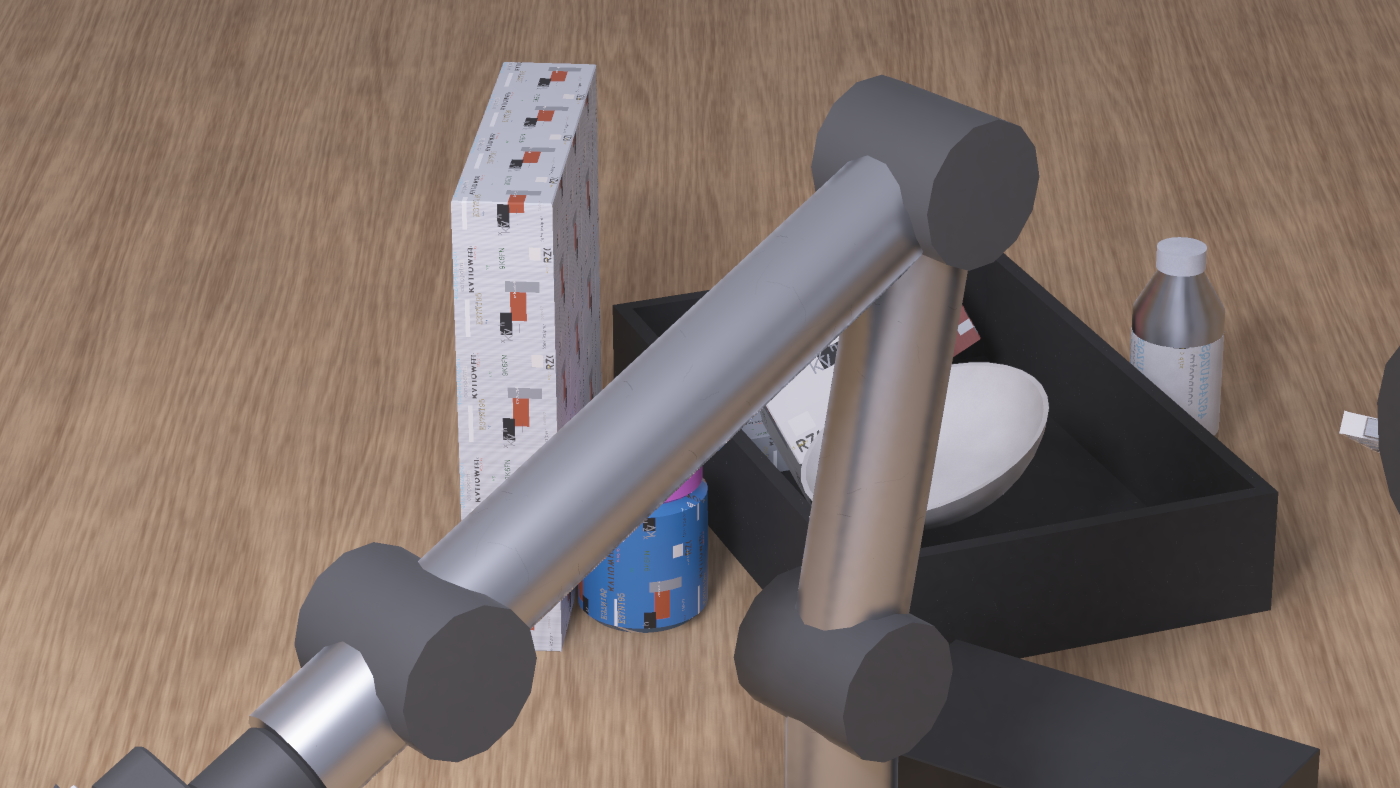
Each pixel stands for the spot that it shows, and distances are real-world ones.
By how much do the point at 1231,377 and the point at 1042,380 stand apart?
0.138 m

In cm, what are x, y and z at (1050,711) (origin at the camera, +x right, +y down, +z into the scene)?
(18.2, 16.5, 208.0)

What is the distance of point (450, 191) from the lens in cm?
285.3

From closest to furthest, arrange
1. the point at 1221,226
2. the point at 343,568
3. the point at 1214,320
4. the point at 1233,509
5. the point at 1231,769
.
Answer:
the point at 343,568, the point at 1231,769, the point at 1233,509, the point at 1214,320, the point at 1221,226

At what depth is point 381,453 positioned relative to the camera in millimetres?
2467

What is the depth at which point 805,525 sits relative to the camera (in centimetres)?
221.8

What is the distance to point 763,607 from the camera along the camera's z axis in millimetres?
1865

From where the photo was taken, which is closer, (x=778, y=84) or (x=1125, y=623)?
(x=1125, y=623)

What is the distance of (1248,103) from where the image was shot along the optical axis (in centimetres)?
300.5

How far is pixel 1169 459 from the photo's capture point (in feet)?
7.713

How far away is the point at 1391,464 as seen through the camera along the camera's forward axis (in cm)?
187.3

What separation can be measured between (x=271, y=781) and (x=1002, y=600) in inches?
26.69

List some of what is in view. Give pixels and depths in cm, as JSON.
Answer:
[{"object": "box", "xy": [527, 280], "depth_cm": 214.2}]

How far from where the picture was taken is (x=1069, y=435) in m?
2.479

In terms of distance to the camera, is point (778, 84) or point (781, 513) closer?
point (781, 513)

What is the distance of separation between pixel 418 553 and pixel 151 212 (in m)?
0.568

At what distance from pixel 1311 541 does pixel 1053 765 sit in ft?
1.264

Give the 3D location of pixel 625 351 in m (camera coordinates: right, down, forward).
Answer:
(-0.046, -0.026, 2.475)
